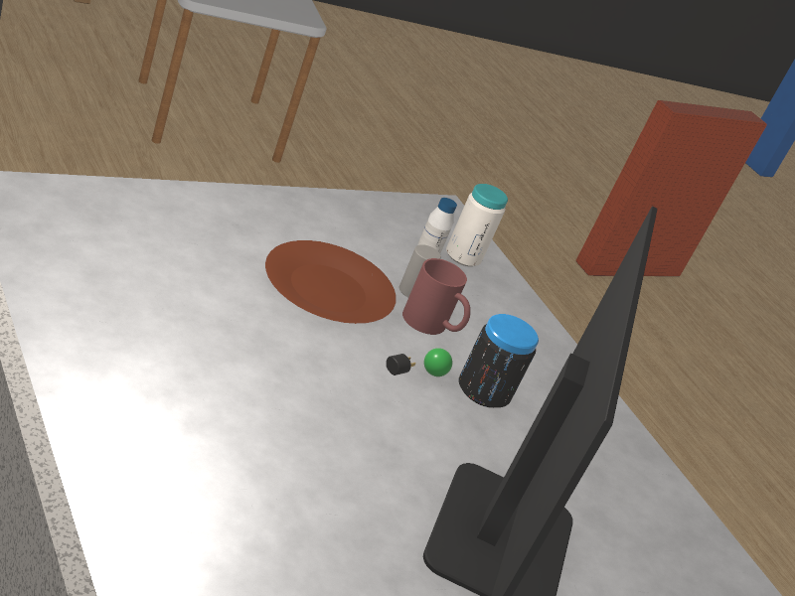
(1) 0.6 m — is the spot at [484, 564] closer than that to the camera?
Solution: no
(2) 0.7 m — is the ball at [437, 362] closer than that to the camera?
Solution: no
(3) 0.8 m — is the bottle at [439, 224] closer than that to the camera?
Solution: no
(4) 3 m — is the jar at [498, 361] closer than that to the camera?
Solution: yes
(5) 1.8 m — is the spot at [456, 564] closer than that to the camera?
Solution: yes
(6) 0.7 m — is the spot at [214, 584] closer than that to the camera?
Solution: no
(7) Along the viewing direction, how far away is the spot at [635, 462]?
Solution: 1.68 m
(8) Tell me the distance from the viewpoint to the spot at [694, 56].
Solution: 5.54 m
